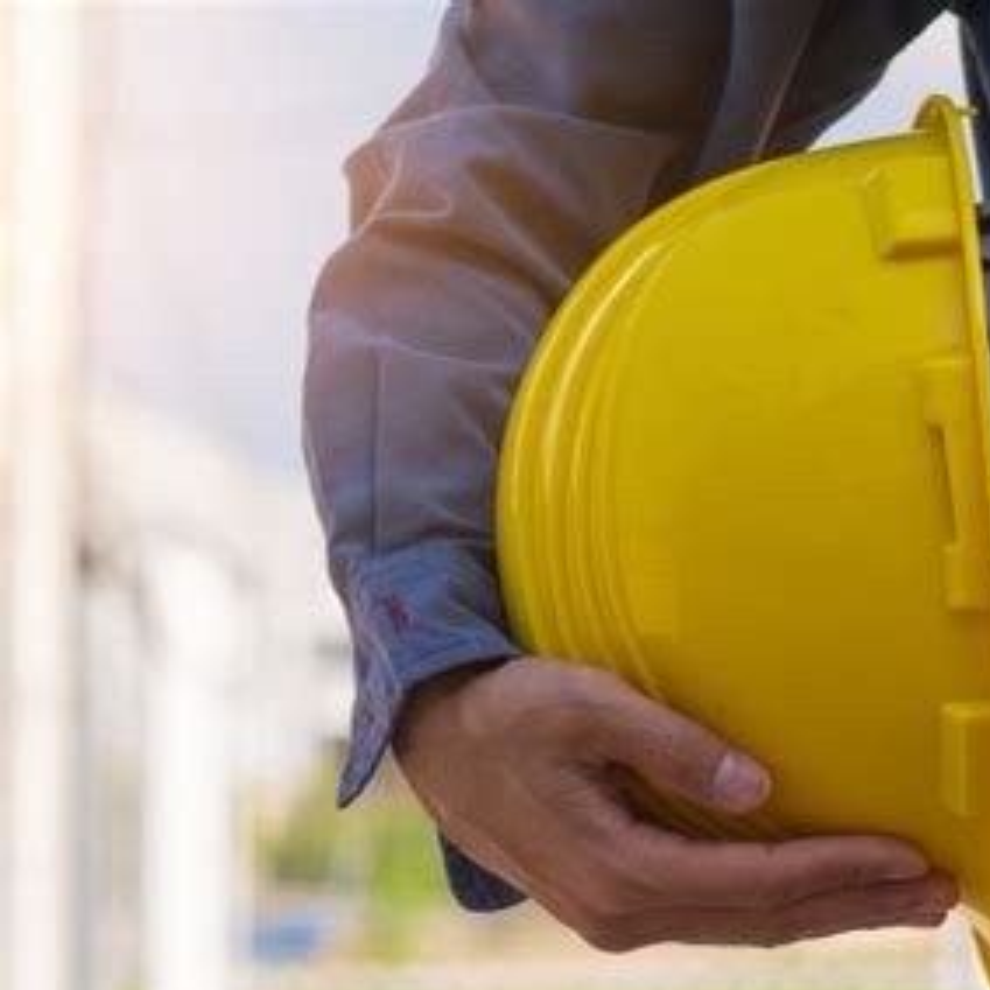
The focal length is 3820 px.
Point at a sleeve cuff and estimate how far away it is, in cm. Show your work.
Position in the image: (414, 638)
Opposite edges: (341, 802), (463, 547)
Size in pixels = √((463 - 341)² + (802 - 547)²) = 283 px
Real size ≈ 8.7 cm
Depth = focal length · real size / size in pixels = 3820 · 8.7 / 283 = 117.4 cm
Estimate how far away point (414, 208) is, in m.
1.249
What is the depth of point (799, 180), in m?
1.171
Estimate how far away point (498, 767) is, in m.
1.144
